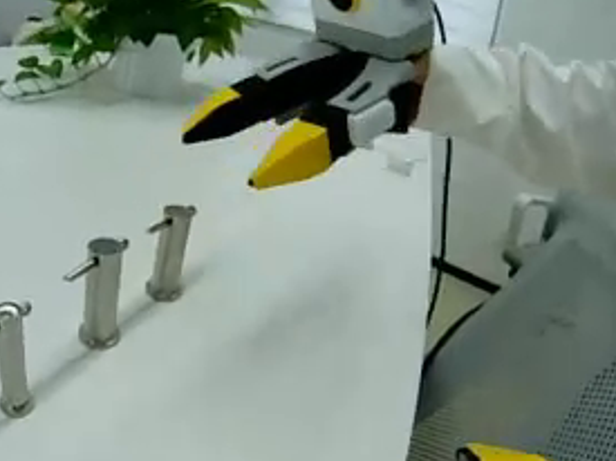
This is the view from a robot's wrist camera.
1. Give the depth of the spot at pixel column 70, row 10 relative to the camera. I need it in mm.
Approximately 698 millimetres.
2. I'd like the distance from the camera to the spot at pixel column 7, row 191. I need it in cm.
Roughly 37.7 centimetres.
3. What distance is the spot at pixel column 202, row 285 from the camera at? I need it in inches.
Somewhere near 13.7 inches.
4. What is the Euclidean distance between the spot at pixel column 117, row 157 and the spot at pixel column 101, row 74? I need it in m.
Approximately 0.437 metres.
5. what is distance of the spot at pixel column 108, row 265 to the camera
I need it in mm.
About 232 millimetres from the camera.
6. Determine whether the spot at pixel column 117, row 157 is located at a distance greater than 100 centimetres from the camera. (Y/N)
N
